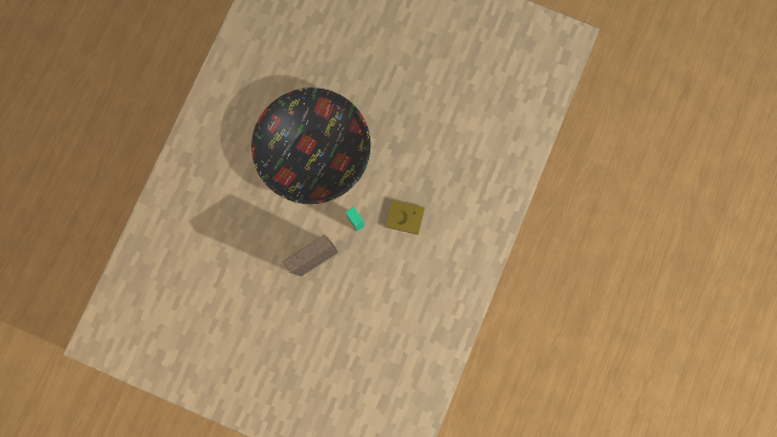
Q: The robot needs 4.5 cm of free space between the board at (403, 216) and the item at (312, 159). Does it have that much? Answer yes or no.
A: yes
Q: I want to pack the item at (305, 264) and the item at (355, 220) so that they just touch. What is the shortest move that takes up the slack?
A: ~4.7 cm
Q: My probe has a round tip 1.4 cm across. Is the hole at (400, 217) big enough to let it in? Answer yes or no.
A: yes
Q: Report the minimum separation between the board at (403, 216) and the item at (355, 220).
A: ~3.6 cm
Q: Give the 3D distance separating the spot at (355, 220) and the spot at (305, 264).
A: ~11.3 cm
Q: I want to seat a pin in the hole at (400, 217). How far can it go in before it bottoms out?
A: ~0.6 cm
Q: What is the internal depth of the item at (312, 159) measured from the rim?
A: ~5.0 cm
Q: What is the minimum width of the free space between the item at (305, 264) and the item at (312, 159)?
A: ~6.5 cm
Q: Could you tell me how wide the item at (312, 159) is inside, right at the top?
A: ~19.8 cm
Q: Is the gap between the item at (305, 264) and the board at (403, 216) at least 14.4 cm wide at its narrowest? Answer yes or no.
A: no
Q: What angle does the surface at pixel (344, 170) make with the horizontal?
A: ~35°
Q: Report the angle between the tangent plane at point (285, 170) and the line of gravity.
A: ~57°
